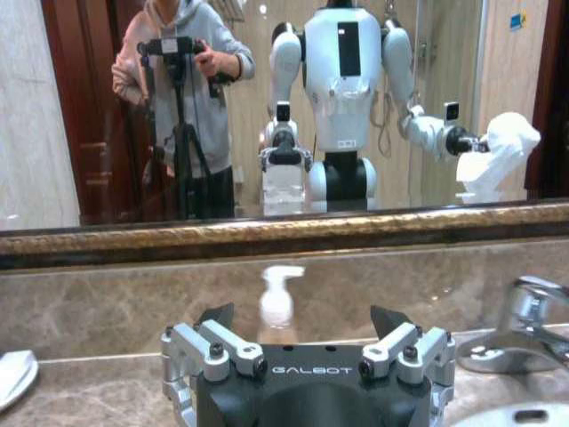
### Range to the spot at (72, 28)? I need it in millimetres. Reply in plain English.
About 1389 millimeters from the camera.

### Which is nearer in depth, the spot at (21, 283) or the soap pump bottle @ (276, 298)? Reply in plain English.
Looks like the soap pump bottle @ (276, 298).

### Which is further into the scene, the spot at (468, 21) or the spot at (14, 319)? Reply in plain English.
The spot at (468, 21), by depth.

### please estimate depth for the spot at (106, 112)
I need it in millimetres. Reply in plain English.
It's about 1463 millimeters away.

### Guess how far the spot at (221, 233) is from the lens. I need it in millimetres. Reply in plain English.
It's about 412 millimeters away.

